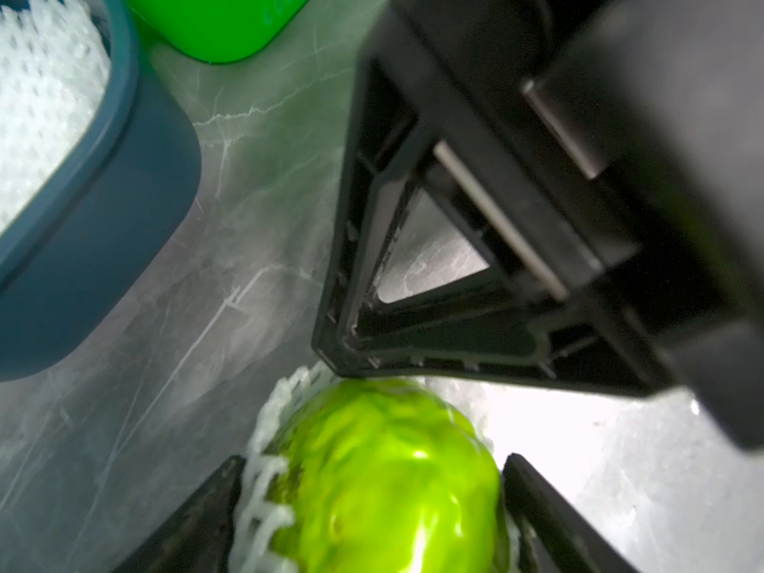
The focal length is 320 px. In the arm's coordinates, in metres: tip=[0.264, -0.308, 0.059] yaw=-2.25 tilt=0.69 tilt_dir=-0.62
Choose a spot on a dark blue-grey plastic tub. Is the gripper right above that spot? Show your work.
Dark blue-grey plastic tub: at (63, 263)
Going straight down, the gripper lands at: (381, 470)
Error right in the image ≈ -0.109 m
Error up in the image ≈ 0.061 m
Image right, in the arm's axes = (cos(yaw), sin(yaw)) = (cos(-2.25), sin(-2.25)) = (-0.628, -0.778)
Image up, in the arm's axes = (-sin(yaw), cos(yaw)) = (0.778, -0.628)
Move = error right · image right + error up · image up = -0.109 · (-0.628, -0.778) + 0.061 · (0.778, -0.628) = (0.116, 0.046) m
New position = tip + move = (0.264, -0.308) + (0.116, 0.046) = (0.380, -0.262) m
Distance to move = √(0.116² + 0.046²) = 0.125 m
Lined up (within 0.02 m)? 0.125 ≥ 0.02, so no
